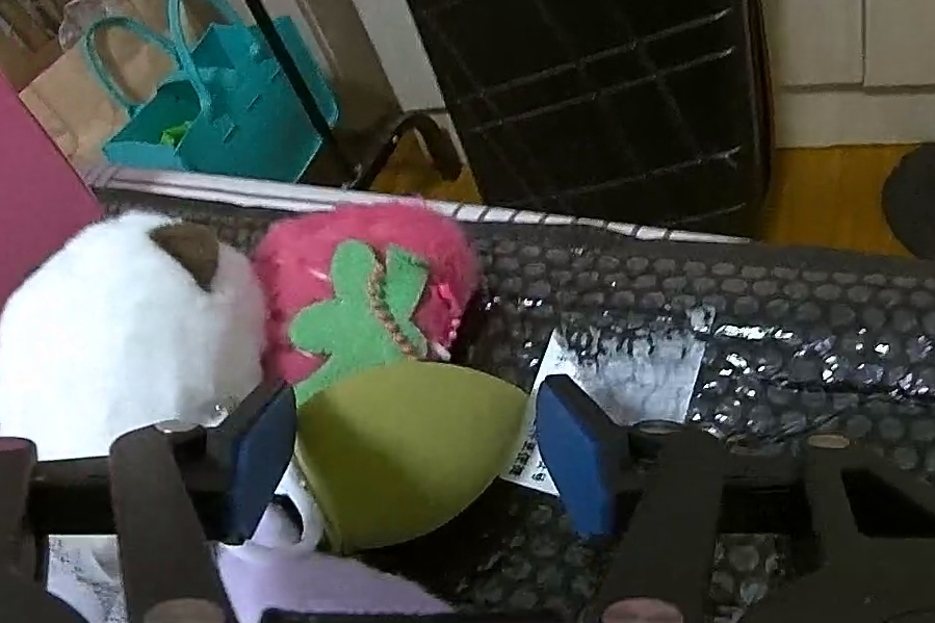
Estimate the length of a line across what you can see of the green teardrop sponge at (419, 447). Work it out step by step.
Real span ≈ 3.7 cm
Edges: (391, 363), (444, 523)
Apparent span = √((444 − 391)² + (523 − 363)²) = 169 px
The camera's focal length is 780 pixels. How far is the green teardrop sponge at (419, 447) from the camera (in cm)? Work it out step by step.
Distance = focal length × real span / apparent span = 780 × 3.7 / 169 = 17.1 cm
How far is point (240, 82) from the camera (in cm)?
102.0
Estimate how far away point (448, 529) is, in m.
0.169
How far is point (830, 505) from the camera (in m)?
0.069
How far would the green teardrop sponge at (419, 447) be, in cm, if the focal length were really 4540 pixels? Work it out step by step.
Distance = focal length × real span / apparent span = 4540 × 3.7 / 169 = 99.4 cm
